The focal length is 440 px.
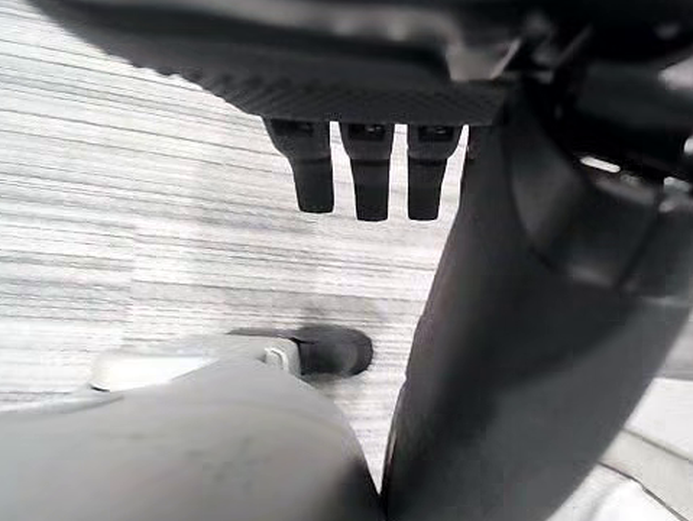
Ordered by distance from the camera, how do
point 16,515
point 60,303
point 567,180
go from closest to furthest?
point 567,180 < point 16,515 < point 60,303

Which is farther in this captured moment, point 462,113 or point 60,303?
point 60,303

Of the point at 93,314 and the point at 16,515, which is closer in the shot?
the point at 16,515

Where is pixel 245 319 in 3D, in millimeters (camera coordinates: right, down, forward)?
(-140, 83, 645)

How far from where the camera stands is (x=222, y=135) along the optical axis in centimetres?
68.1

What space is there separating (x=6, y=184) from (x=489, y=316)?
0.72 m

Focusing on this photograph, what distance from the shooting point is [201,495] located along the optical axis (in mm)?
119

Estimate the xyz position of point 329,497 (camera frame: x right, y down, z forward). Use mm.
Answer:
(-5, 69, 129)

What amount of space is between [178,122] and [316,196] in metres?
0.59

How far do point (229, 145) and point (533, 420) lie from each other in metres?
0.67

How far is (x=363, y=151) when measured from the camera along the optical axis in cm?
13.6

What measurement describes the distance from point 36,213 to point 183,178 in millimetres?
176

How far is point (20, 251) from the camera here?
614mm

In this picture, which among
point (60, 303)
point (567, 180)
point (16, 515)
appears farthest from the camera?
point (60, 303)

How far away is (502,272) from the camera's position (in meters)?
0.06

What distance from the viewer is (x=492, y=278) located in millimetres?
61

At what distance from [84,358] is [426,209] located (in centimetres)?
59.1

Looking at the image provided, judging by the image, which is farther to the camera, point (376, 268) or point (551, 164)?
point (376, 268)

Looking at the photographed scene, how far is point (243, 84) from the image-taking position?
0.07 metres

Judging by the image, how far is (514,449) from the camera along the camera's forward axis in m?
0.07

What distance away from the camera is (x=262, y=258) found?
66.4 centimetres

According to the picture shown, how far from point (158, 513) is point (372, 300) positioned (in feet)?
1.95

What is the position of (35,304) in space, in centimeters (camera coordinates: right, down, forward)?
(-38.6, 5.6, 61.1)
